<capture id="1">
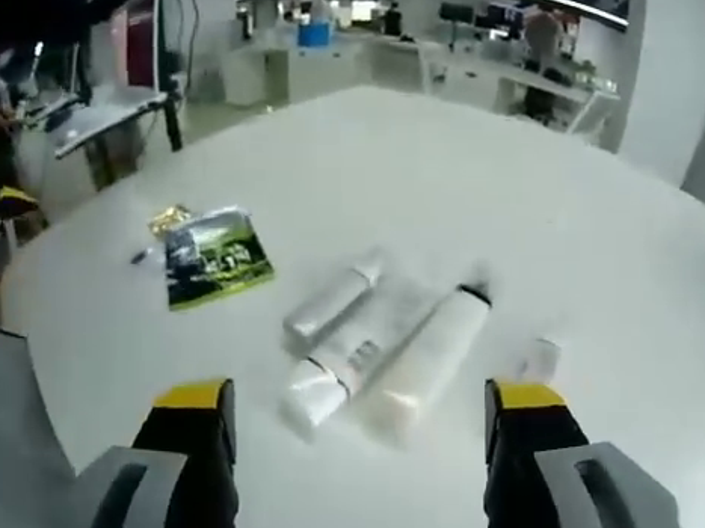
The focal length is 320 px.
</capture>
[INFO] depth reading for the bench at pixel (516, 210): 43 cm
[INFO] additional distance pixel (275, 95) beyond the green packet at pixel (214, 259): 288 cm
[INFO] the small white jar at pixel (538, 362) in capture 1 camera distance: 21 cm
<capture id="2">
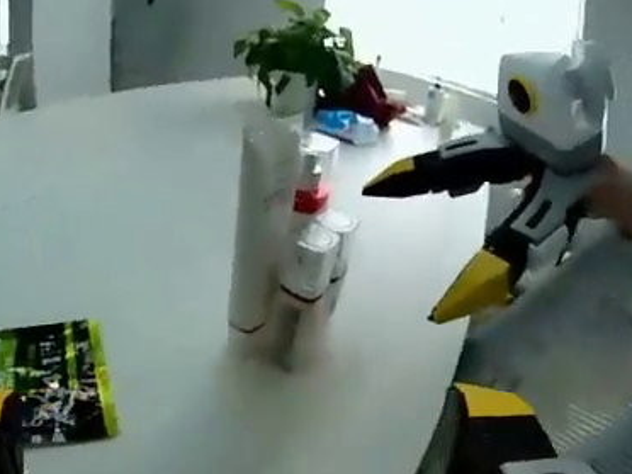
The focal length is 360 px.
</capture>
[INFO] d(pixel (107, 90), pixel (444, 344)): 316 cm
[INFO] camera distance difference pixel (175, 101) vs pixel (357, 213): 45 cm
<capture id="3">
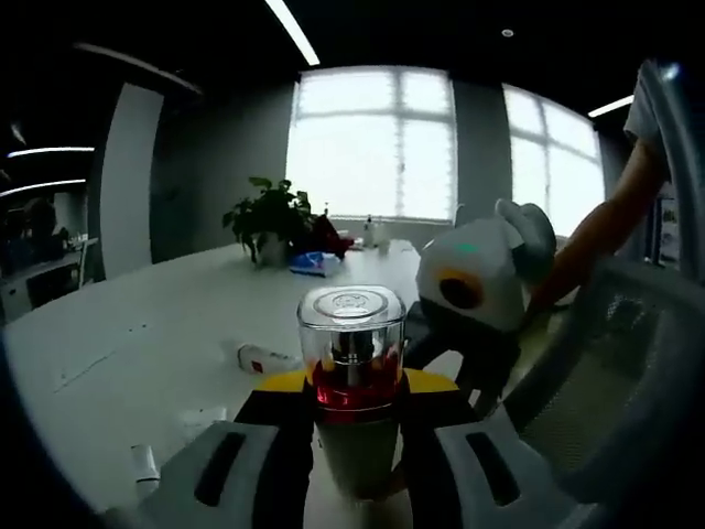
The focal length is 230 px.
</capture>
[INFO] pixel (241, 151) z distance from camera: 223 cm
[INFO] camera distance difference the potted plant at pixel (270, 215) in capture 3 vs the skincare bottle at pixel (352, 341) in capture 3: 72 cm
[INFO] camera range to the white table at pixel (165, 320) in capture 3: 35 cm
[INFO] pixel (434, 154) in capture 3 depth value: 212 cm
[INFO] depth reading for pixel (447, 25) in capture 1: 371 cm
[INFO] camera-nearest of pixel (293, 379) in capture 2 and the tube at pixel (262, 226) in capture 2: The tube at pixel (262, 226) in capture 2
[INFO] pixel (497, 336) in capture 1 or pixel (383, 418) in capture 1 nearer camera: Pixel (383, 418) in capture 1
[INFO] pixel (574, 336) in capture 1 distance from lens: 26 cm
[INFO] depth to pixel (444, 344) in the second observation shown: 34 cm
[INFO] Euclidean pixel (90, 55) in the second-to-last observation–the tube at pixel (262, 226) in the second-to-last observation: 299 cm
